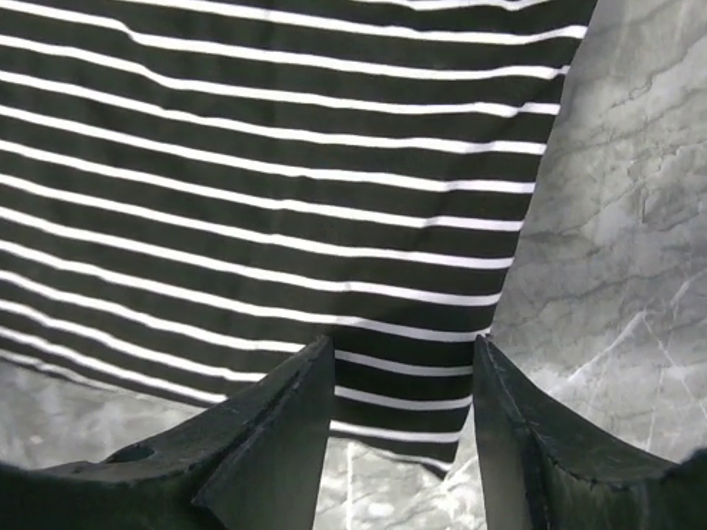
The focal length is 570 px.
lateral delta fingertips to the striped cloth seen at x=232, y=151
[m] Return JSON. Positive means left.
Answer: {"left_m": 0.049}
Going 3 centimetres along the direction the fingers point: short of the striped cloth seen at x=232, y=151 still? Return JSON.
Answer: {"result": true}
